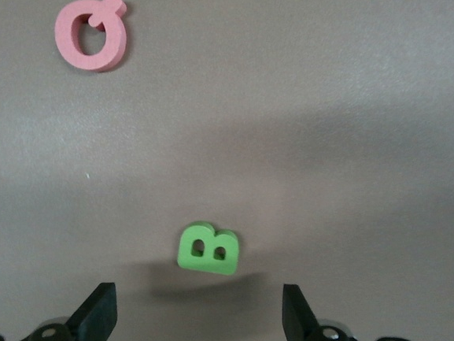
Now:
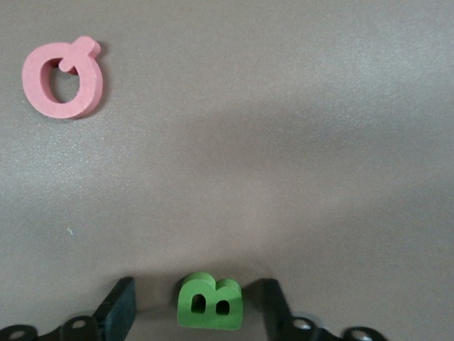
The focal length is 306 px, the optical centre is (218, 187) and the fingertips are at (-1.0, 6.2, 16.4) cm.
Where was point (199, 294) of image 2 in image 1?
[199, 239]
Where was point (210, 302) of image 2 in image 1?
[208, 247]
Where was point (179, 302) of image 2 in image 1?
[180, 245]
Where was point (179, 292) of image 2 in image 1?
[181, 236]
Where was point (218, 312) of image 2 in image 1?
[215, 257]
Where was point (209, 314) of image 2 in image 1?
[207, 258]
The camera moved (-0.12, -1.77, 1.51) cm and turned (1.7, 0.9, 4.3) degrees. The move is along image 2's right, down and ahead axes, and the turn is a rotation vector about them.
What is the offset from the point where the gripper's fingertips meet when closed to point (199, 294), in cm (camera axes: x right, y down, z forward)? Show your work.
Same point in image 1: (199, 239)
Lens distortion: small
Corrected for the turn = (199, 239) rotated by (-1.7, -0.9, -4.3) degrees = (198, 250)
Parallax in y = 250 - 294 = -44 px
Pixels from centre = 250 - 187 = 63 px
Depth = (focal length × move down - pixels from centre × move ahead) / parallax = (306 × (-1.77) - 63 × 1.51) / (-44) = (-541.62 - 95.13) / (-44) = -636.75 / (-44) = 14.5 cm
Right of the camera = (x - centre x) × depth / focal length = (199 - 218) × 14.5 / 306 = -0.9 cm
Down from the camera = (y - centre y) × depth / focal length = (294 - 187) × 14.5 / 306 = 5.1 cm
Offset = (right, down, depth) - fingertips = (-0.9, 5.1, 14.5) - (-1.0, 6.2, 16.4) = (0.1, -1.1, -1.9) cm
Between the fingers? maybe
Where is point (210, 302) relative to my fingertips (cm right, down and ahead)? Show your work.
Same point in image 1: (208, 247)
Lens distortion: small
Corrected for the turn = (208, 247) rotated by (-1.7, -0.9, -4.3) degrees = (208, 257)
Parallax in y = 257 - 302 = -45 px
Pixels from centre = 257 - 187 = 70 px
Depth = (focal length × move down - pixels from centre × move ahead) / parallax = (306 × (-1.77) - 70 × 1.51) / (-45) = (-541.62 - 105.7) / (-45) = -647.32 / (-45) = 14.4 cm
Right of the camera = (x - centre x) × depth / focal length = (210 - 218) × 14.4 / 306 = -0.4 cm
Down from the camera = (y - centre y) × depth / focal length = (302 - 187) × 14.4 / 306 = 5.4 cm
Offset = (right, down, depth) - fingertips = (-0.4, 5.4, 14.4) - (-1.0, 6.2, 16.4) = (0.6, -0.8, -2.0) cm
Between the fingers? yes
